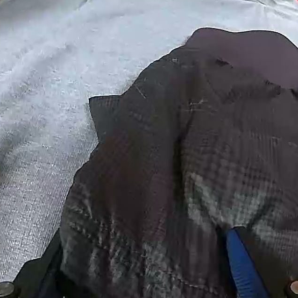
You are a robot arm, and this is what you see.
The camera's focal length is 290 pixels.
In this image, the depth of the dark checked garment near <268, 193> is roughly 12.3 cm.
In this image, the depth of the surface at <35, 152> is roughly 20.4 cm.
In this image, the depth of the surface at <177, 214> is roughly 11.9 cm.
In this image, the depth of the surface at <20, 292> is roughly 7.1 cm.
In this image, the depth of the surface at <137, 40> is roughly 32.7 cm.
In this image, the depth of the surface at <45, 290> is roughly 7.7 cm.
